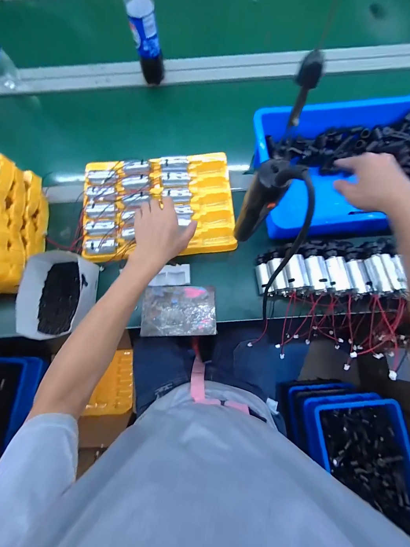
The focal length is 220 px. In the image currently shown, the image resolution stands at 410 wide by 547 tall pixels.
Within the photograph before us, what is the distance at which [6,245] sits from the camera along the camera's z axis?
0.384 m

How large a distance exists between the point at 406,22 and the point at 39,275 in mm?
1680

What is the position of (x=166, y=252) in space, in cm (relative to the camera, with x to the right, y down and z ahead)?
(-6.2, -3.4, 35.9)

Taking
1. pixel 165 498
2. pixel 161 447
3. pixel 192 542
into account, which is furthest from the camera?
pixel 161 447

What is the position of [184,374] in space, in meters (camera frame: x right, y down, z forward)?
(-0.051, 0.254, 0.561)

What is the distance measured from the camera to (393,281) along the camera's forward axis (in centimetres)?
34.9

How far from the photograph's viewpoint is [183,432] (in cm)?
35.0

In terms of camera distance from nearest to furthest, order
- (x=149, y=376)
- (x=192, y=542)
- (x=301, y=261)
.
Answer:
(x=192, y=542)
(x=301, y=261)
(x=149, y=376)

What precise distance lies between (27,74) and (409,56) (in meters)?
1.076

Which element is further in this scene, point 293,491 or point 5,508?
point 293,491

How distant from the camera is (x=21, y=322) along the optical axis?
0.395 meters

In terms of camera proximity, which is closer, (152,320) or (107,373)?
(152,320)

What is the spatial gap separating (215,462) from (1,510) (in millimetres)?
203

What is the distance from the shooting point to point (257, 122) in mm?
460

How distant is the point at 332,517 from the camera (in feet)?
0.672

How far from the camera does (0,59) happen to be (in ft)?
1.940

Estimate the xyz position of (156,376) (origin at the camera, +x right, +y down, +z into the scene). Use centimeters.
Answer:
(-12.6, 27.0, 58.5)

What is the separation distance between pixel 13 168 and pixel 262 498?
0.628 m

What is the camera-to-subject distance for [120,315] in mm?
321

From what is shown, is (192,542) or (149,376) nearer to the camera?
(192,542)

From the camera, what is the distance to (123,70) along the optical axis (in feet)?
2.129

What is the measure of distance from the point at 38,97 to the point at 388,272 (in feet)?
3.309

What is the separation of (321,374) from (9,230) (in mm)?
1296
